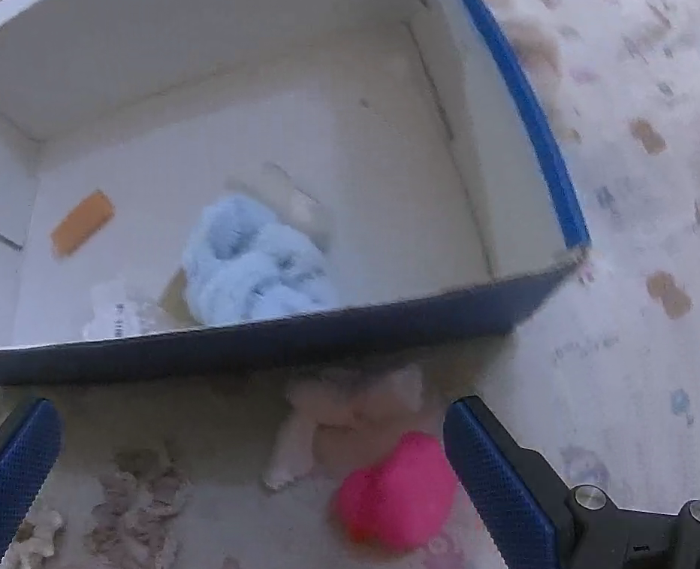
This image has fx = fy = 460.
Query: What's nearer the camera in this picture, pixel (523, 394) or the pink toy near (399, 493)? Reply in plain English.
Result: Depth-wise, of pixel (523, 394) and the pink toy near (399, 493), the nearer is the pink toy near (399, 493).
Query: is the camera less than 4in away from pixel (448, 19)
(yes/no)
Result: no
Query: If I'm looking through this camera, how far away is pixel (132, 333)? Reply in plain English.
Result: From the viewpoint of this photo, pixel (132, 333) is 246mm away.
